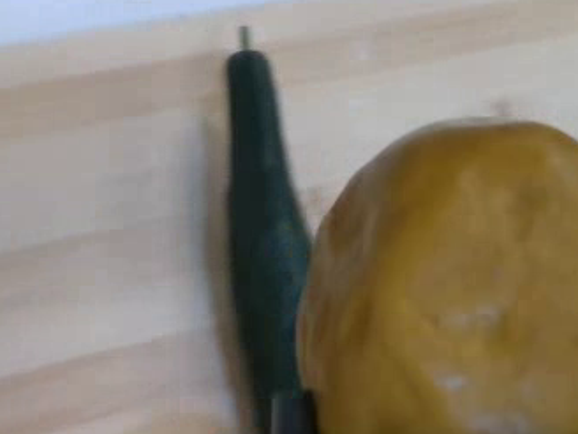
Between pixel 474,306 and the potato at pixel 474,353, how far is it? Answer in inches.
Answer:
0.3in
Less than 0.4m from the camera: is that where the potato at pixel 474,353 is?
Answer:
Yep
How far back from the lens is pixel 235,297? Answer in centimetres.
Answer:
39.3cm
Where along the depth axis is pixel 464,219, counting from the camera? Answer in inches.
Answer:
6.5in
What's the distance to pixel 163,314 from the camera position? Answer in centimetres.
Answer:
40.2cm
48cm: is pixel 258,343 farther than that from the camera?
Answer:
Nope
